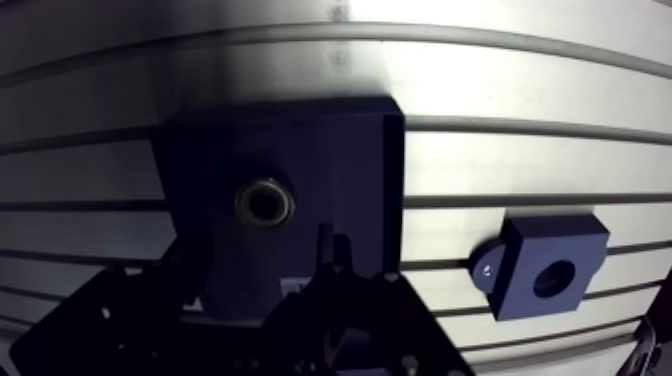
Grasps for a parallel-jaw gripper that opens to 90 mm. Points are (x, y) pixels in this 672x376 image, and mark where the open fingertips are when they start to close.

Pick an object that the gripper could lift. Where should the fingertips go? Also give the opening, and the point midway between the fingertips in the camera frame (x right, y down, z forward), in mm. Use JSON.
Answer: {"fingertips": [[222, 180], [312, 211]], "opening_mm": 55, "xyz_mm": [-37, -1, 216]}

